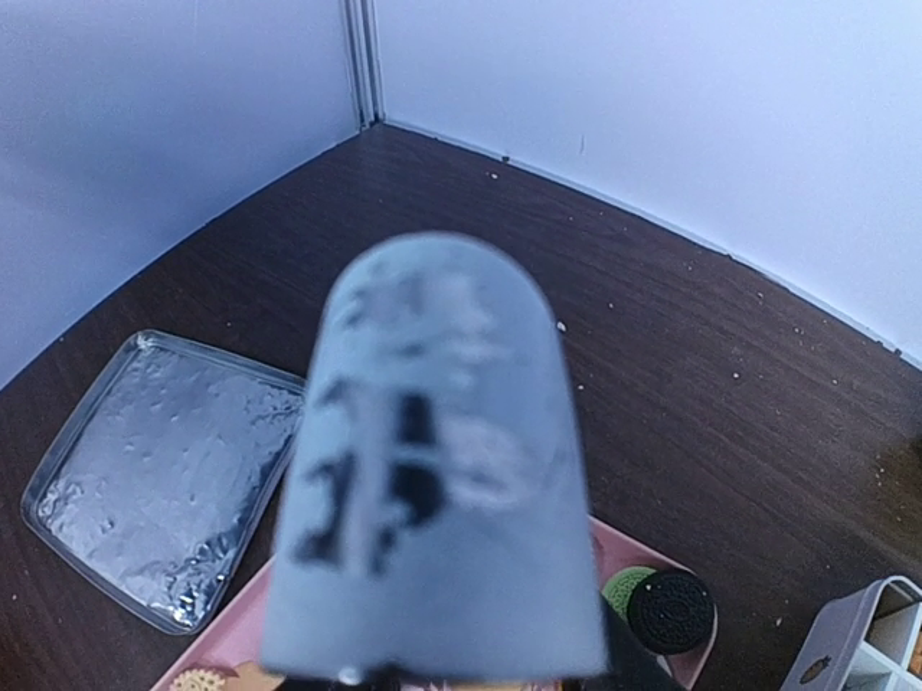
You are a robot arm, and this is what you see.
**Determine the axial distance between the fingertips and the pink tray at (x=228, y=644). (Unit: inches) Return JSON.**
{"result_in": 2.4}

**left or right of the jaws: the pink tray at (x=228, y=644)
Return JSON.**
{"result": "left"}

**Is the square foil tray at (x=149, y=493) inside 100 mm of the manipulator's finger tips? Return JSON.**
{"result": false}

